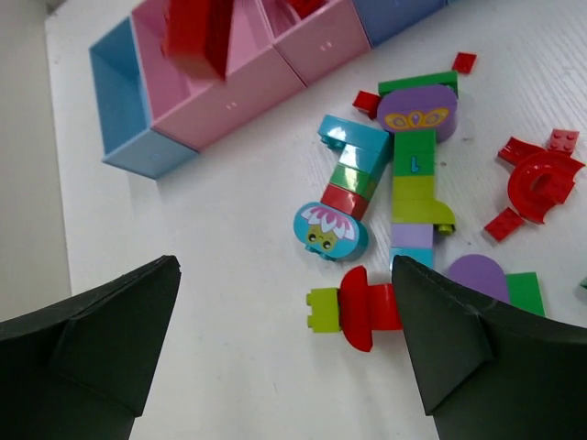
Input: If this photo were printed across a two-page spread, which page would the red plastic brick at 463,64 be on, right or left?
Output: right
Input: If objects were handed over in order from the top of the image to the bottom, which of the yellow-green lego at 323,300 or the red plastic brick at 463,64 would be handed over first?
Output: the red plastic brick
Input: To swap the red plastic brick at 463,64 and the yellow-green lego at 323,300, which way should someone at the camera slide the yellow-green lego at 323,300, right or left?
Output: right
